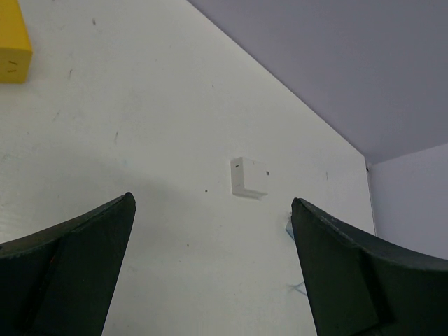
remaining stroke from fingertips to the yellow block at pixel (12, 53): 13.8 centimeters.
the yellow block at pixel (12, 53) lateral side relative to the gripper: Left.
